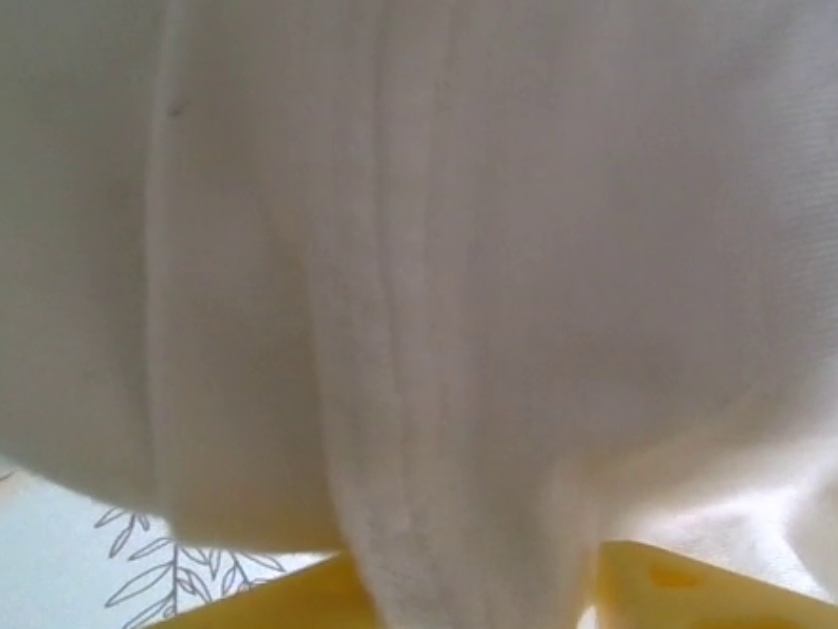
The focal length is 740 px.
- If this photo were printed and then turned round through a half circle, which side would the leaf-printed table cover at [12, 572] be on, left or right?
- right
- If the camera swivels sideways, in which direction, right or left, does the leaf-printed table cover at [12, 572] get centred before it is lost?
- left
